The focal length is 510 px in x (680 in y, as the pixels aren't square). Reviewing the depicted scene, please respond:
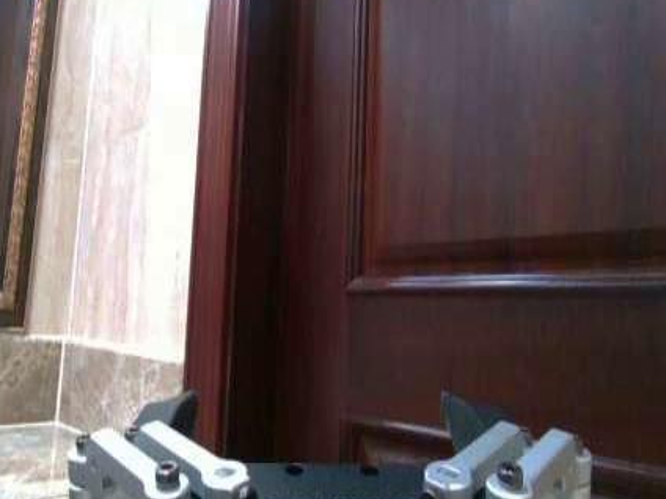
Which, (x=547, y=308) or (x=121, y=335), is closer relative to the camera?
(x=547, y=308)

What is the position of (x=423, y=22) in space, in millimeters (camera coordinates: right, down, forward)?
(118, -222, 679)

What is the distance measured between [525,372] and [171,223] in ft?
1.696

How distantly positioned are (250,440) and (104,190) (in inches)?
18.11

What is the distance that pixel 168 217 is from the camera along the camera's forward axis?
78.7 cm

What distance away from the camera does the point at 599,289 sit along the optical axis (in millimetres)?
519

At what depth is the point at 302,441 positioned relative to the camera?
70.6cm

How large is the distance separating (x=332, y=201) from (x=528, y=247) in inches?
10.56

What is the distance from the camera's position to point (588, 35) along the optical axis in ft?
1.830

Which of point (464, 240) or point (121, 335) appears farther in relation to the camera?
point (121, 335)

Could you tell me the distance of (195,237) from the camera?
71.3cm

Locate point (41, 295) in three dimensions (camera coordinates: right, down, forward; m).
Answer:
(-0.528, 0.064, 0.902)

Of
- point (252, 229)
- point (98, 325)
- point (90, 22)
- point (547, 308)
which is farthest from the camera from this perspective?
point (90, 22)

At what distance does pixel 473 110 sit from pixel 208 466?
55.3cm

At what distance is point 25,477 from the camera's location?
1.981 feet

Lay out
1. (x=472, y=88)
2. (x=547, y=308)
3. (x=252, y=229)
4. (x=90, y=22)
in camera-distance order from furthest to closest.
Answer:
(x=90, y=22), (x=252, y=229), (x=472, y=88), (x=547, y=308)

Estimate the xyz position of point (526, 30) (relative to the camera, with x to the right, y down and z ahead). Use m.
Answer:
(0.219, -0.186, 0.597)

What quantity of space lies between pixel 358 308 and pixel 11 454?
50.5cm

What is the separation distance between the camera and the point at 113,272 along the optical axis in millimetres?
854

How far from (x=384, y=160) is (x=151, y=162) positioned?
39.7 cm

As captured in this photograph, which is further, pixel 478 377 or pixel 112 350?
pixel 112 350

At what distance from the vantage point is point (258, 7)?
2.467 feet

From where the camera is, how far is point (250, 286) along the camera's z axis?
716 mm
